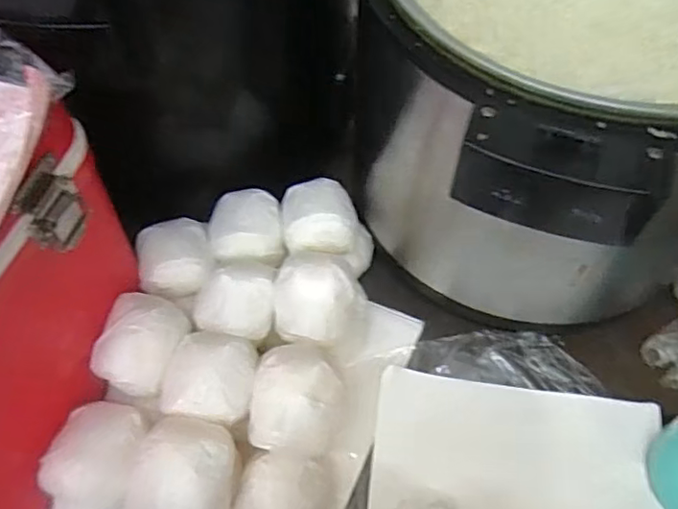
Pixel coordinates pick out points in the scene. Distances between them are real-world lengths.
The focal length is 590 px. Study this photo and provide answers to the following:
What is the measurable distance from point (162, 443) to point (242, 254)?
19.5 centimetres

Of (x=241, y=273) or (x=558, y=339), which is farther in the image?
(x=558, y=339)

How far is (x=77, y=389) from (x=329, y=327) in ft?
0.70

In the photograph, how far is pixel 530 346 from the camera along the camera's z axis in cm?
59.7

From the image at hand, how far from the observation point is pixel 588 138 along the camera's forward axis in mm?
364

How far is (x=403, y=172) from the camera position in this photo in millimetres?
551

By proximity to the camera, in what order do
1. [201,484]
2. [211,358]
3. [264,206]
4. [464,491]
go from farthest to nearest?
1. [264,206]
2. [464,491]
3. [211,358]
4. [201,484]

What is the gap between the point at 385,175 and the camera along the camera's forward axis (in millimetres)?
569

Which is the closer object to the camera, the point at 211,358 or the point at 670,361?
the point at 211,358

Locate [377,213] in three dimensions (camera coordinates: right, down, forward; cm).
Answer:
(3.9, -4.2, 61.1)

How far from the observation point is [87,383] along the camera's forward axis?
1.630ft

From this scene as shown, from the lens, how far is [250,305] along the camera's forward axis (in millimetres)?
526

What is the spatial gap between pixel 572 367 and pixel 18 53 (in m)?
0.54

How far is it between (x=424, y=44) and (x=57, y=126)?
252 millimetres

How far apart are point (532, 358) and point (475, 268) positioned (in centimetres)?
10.7

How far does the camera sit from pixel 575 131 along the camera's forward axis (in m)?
0.37

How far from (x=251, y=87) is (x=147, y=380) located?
30.8 cm

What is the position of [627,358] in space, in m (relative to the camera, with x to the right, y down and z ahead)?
(0.289, 0.104, 0.599)

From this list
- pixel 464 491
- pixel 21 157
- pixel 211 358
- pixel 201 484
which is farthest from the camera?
pixel 464 491

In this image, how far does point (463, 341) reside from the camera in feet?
1.98

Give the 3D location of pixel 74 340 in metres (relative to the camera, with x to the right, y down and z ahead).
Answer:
(-0.209, 0.068, 0.468)

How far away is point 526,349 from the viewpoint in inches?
23.44

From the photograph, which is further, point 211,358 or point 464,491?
point 464,491
